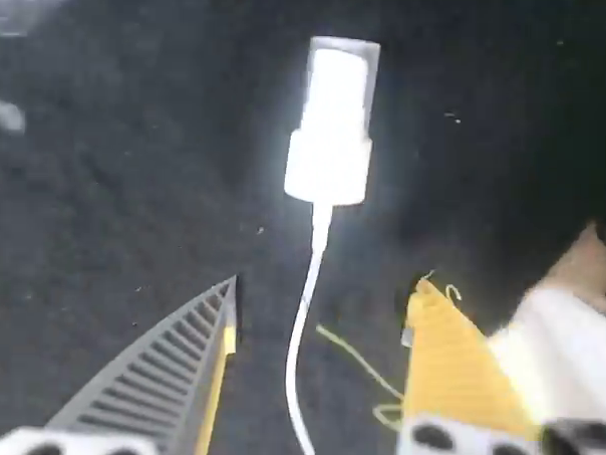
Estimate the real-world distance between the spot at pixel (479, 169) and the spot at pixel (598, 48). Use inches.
approx 1.7 in

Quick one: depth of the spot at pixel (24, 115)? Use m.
The camera is 0.160 m from the spot at pixel (24, 115).

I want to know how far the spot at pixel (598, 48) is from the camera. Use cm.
Around 12.4 cm.

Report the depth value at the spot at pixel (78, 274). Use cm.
It's 18.5 cm away.

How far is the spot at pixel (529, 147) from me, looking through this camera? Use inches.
Somewhere near 5.4 in.

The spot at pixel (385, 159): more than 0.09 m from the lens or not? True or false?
true

